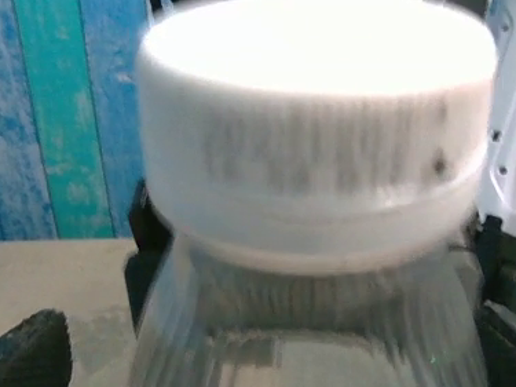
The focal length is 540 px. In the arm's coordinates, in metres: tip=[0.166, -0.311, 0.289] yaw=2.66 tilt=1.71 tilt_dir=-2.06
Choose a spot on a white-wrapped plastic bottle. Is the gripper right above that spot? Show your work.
White-wrapped plastic bottle: at (314, 121)
Spot straight below the gripper: below the image
Gap right in the image ~ 0.008 m
Gap up in the image ~ -0.017 m (measured in the arm's xy plane; from this camera angle, the point appears above the landing spot)
Image right, in the arm's axes = (cos(yaw), sin(yaw)) = (cos(2.66), sin(2.66)) = (-0.886, 0.463)
Image up, in the arm's axes = (-sin(yaw), cos(yaw)) = (-0.463, -0.886)
Move = gap right * image right + gap up * image up = 0.008 * (-0.886, 0.463) + (-0.017) * (-0.463, -0.886) = (0.001, 0.019) m
Goal = tip + move = (0.166, -0.311) + (0.001, 0.019) = (0.167, -0.292) m
Distance to move = sqrt(0.001**2 + 0.019**2) = 0.019 m
Lined up (within 0.02 m)? 0.019 < 0.02, so yes
